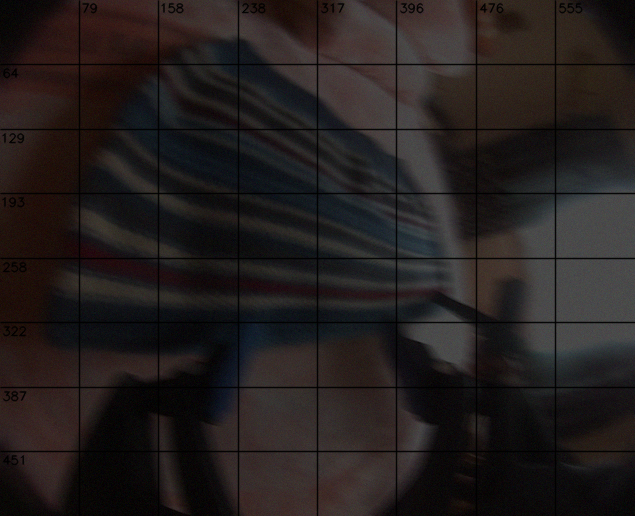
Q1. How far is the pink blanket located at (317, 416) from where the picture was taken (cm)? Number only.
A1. 17.9

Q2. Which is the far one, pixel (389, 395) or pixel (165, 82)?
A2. pixel (389, 395)

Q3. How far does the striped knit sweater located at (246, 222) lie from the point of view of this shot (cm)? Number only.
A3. 13.5

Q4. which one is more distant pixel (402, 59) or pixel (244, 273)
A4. pixel (402, 59)

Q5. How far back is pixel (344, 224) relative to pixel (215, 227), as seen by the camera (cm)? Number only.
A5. 8.1

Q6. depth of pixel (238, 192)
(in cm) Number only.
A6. 13.4

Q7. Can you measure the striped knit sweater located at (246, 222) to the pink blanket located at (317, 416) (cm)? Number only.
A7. 16.7

